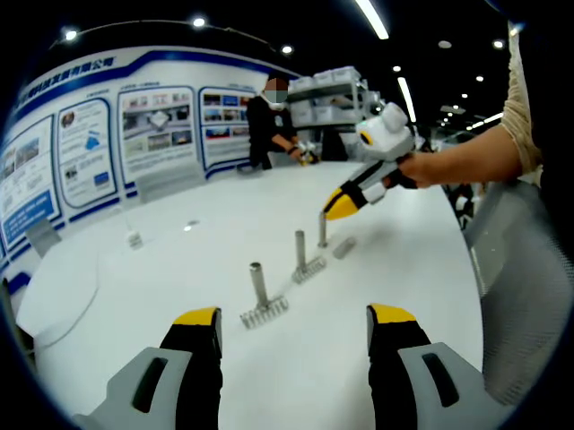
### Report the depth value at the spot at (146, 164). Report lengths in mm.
1525 millimeters

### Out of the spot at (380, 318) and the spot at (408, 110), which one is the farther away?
the spot at (408, 110)

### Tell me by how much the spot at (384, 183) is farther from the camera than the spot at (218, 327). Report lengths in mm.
152 millimeters

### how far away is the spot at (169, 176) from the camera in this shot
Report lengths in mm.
886 millimeters

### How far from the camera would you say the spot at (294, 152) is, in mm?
1316 millimeters

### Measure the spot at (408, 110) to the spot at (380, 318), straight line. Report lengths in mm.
4654 millimeters

